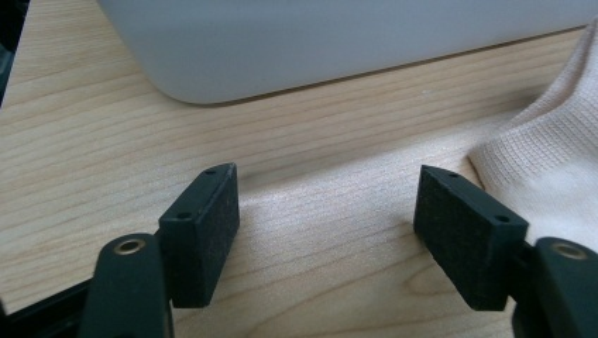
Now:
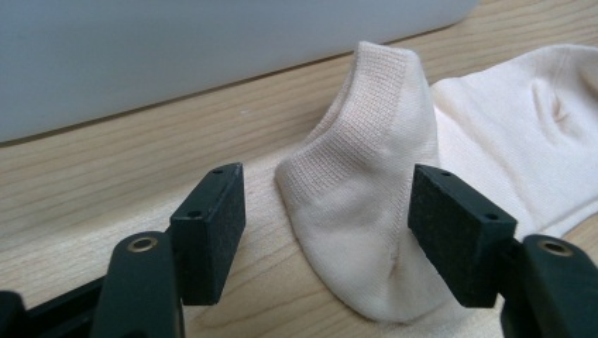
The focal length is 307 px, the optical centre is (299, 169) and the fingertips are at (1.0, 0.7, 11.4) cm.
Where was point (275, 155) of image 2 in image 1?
[465, 135]
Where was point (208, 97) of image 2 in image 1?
[387, 76]
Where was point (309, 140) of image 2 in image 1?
[520, 119]
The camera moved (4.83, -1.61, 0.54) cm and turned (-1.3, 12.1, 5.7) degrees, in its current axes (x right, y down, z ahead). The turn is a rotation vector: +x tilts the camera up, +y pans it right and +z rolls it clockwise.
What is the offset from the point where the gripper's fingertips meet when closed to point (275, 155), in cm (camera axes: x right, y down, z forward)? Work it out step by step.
Match in image 1: (465, 135)
Lens distortion: small
With the camera's turn undone = (465, 135) rotated by (1.3, -12.1, -5.7) degrees = (385, 119)
Parallax in x = 385 - 275 = 110 px
Pixels from centre = 385 - 299 = 86 px
Depth = (focal length * move right - pixels from centre * move ahead) / parallax = (307 * 4.83 - 86 * 0.54) / 110 = (1482.81 - 46.44) / 110 = 1436.37 / 110 = 13.1 cm
Right of the camera = (x - centre x) * depth / focal length = (275 - 299) * 13.1 / 307 = -1.0 cm
Down from the camera = (y - centre y) * depth / focal length = (155 - 169) * 13.1 / 307 = -0.6 cm
Offset = (right, down, depth) - fingertips = (-1.0, -0.6, 13.1) - (1.0, 0.7, 11.4) = (-2.0, -1.3, 1.7) cm
Is that point where the fingertips would close? no
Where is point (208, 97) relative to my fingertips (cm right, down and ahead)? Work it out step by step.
Match in image 1: (387, 76)
Lens distortion: small
With the camera's turn undone = (387, 76) rotated by (1.3, -12.1, -5.7) degrees = (311, 67)
Parallax in x = 311 - 208 = 103 px
Pixels from centre = 311 - 299 = 12 px
Depth = (focal length * move right - pixels from centre * move ahead) / parallax = (307 * 4.83 - 12 * 0.54) / 103 = (1482.81 - 6.48) / 103 = 1476.33 / 103 = 14.3 cm
Right of the camera = (x - centre x) * depth / focal length = (208 - 299) * 14.3 / 307 = -4.2 cm
Down from the camera = (y - centre y) * depth / focal length = (97 - 169) * 14.3 / 307 = -3.4 cm
Offset = (right, down, depth) - fingertips = (-4.2, -3.4, 14.3) - (1.0, 0.7, 11.4) = (-5.2, -4.1, 2.9) cm
Is that point where the fingertips would close? no
